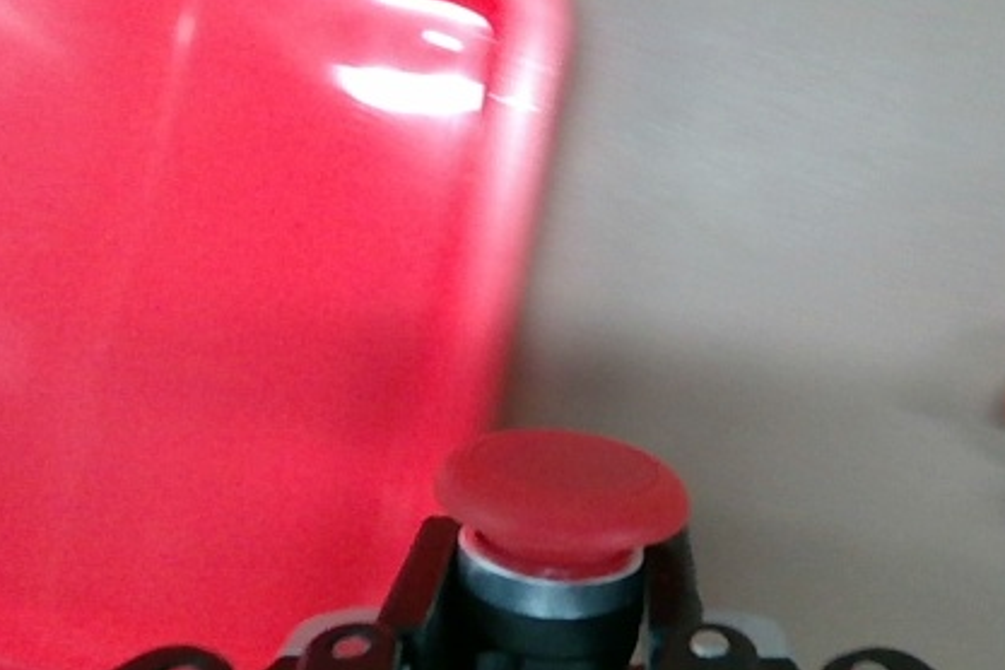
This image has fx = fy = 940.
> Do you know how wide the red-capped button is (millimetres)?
Around 38 mm
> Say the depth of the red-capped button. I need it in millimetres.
Around 135 mm
